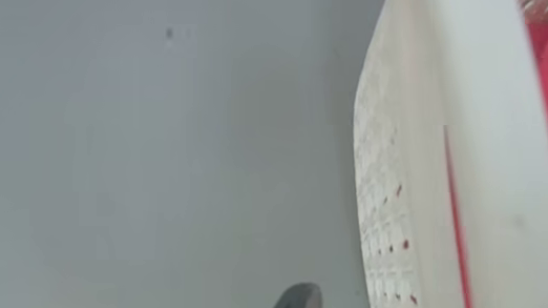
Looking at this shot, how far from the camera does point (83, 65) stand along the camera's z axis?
190mm

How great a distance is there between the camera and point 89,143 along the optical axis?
189 millimetres

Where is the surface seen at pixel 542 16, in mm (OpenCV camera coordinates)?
(83, -45, 153)

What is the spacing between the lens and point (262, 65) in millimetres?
192

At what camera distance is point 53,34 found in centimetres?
18.9

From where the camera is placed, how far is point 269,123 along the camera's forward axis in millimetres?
190

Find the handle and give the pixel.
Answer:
(486, 172)

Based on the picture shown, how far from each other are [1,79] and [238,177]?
75 millimetres

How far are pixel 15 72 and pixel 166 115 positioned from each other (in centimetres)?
4.4

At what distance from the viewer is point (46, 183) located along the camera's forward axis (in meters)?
0.186

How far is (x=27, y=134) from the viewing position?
18.7 cm

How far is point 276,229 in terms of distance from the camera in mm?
182

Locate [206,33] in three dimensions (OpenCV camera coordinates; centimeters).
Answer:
(-2.1, -4.0, 19.2)
